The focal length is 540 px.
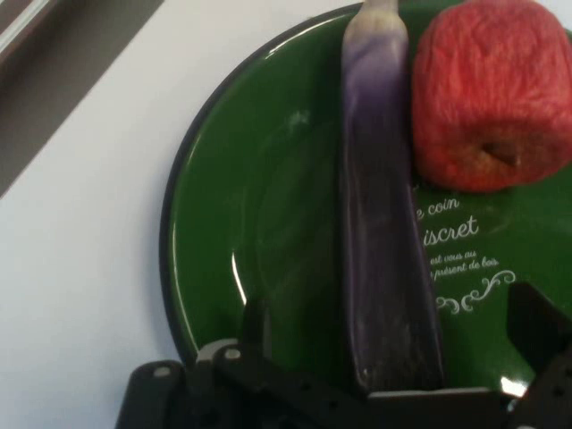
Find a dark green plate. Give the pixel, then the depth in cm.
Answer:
[269,223], 24.3 cm

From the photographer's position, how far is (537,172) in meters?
0.227

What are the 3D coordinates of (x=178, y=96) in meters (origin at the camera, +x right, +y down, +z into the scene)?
(-0.055, -0.060, 0.274)

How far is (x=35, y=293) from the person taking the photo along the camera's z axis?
0.237 meters

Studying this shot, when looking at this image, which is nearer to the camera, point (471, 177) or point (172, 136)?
point (471, 177)

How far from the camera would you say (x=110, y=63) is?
283mm

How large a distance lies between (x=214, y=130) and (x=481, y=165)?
11.4cm

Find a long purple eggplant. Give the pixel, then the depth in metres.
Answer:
(379,223), 0.203 metres

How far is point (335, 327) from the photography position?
0.226 m

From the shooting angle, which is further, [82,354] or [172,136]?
[172,136]

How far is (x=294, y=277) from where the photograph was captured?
0.767ft

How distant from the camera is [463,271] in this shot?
0.236 meters

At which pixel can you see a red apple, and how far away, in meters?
(492,94), 0.199 meters

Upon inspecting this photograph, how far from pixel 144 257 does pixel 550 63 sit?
18.2 cm

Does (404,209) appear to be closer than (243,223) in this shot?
Yes

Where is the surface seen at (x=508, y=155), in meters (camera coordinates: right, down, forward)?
(0.090, -0.023, 0.220)

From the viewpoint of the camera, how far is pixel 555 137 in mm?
204

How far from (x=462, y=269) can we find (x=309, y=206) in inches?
2.84

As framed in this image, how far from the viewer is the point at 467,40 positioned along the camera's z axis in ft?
0.685

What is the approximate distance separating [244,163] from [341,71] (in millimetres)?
58
